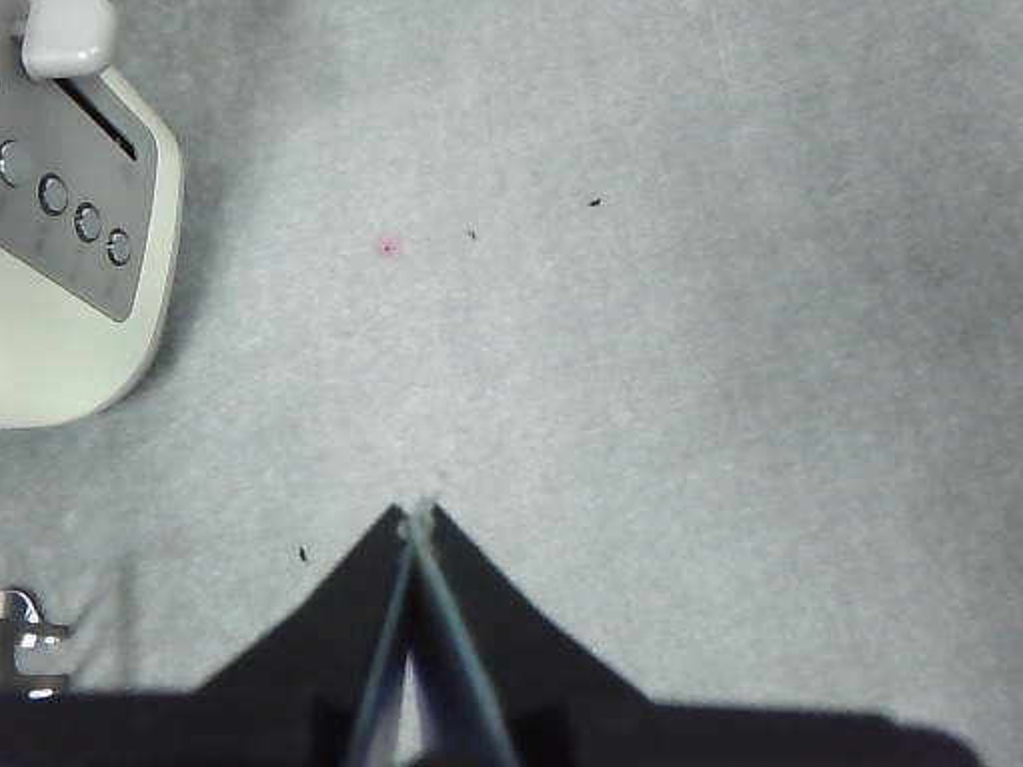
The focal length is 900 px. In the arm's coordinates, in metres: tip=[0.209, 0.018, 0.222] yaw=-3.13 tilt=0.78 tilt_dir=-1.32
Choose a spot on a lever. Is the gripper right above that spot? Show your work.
Lever: pixel (67, 37)
Going straight down, the gripper lands at: (555, 629)
Error right in the image ≈ -0.129 m
Error up in the image ≈ 0.165 m
Image right, in the arm's axes = (cos(yaw), sin(yaw)) = (cos(-3.13), sin(-3.13)) = (-1.000, -0.012)
Image up, in the arm's axes = (-sin(yaw), cos(yaw)) = (0.012, -1.000)
Move = error right * image right + error up * image up = -0.129 * (-1.000, -0.012) + 0.165 * (0.012, -1.000) = (0.131, -0.163) m
Target = tip + move = (0.209, 0.018) + (0.131, -0.163) = (0.340, -0.145) m
Distance to move = sqrt(0.131^2 + (-0.163)^2) = 0.209 m
Lined up (within 0.02 m)? 0.209 >= 0.02, so no
